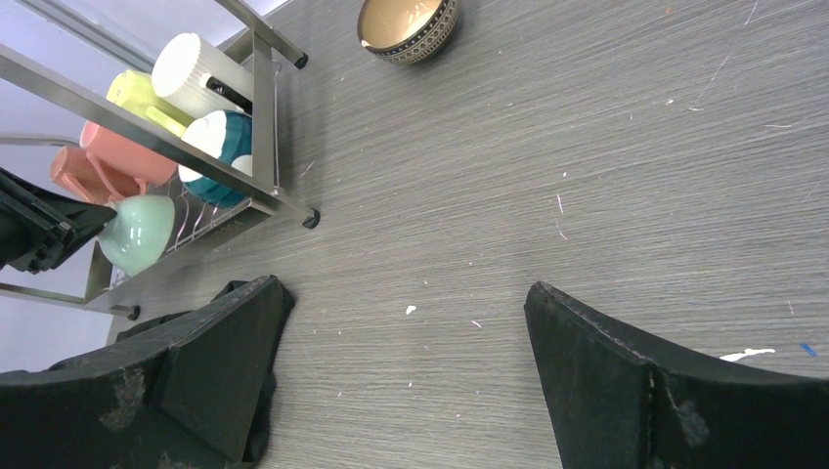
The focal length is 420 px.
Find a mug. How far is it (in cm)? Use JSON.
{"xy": [199, 80], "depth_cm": 47.2}
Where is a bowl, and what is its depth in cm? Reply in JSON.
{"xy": [387, 28], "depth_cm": 43.8}
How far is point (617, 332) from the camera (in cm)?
9.6
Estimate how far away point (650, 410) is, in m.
0.074
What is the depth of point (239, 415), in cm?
11.6
